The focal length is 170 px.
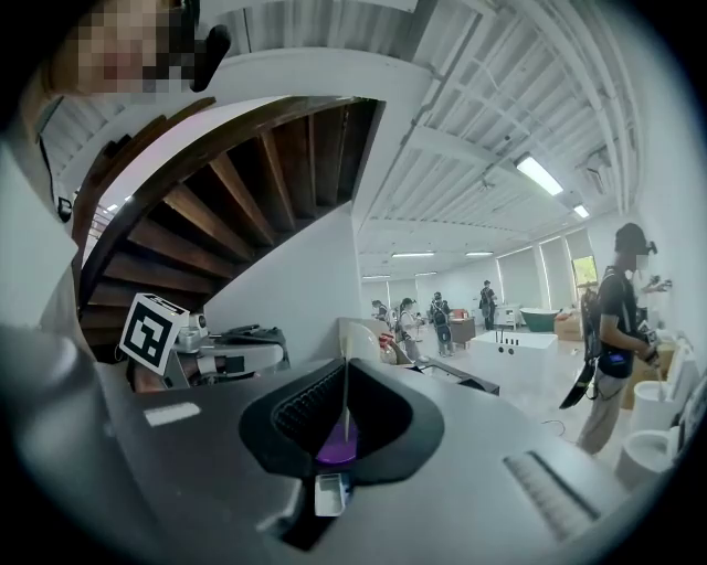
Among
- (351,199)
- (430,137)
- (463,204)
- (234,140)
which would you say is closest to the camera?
(234,140)

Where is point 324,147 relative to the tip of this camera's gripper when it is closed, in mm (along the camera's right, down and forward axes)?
(-183, -984, 919)

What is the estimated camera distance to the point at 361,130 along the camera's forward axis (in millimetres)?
1026

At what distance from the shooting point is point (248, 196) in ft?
3.17

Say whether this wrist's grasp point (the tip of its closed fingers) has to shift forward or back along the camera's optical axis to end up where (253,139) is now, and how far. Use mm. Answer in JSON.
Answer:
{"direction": "forward", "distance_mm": 510}

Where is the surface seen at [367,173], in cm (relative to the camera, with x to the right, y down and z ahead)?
(14.7, -89.9, 133.1)

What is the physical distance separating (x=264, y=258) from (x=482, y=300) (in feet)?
18.58

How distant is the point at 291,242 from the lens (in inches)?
67.97

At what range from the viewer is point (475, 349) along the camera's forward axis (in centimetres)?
262.7

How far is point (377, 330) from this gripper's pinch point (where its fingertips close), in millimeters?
1720

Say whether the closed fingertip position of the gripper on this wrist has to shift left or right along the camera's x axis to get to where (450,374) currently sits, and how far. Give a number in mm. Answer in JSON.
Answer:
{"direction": "right", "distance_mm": 883}

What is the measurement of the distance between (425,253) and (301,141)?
12.386 feet

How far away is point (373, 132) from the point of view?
952 millimetres

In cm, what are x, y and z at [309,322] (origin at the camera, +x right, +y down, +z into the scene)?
(-42.5, 49.0, 168.2)

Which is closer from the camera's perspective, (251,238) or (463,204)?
(251,238)

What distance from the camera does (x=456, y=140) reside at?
1.08 m

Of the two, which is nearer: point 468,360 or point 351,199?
point 351,199

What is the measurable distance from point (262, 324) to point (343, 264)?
1.08m

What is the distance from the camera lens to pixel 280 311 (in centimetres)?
162.4

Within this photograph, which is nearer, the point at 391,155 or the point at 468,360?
the point at 391,155

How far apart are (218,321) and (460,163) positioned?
3.07 metres

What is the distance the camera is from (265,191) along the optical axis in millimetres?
1035

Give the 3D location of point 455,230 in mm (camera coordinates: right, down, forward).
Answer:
(2191, -959, 3087)

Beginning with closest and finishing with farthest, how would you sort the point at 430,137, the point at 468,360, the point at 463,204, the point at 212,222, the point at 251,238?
the point at 212,222 < the point at 430,137 < the point at 251,238 < the point at 463,204 < the point at 468,360

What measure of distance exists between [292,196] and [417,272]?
4.31 m

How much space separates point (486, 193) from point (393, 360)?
2.55m

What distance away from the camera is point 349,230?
1.93 meters
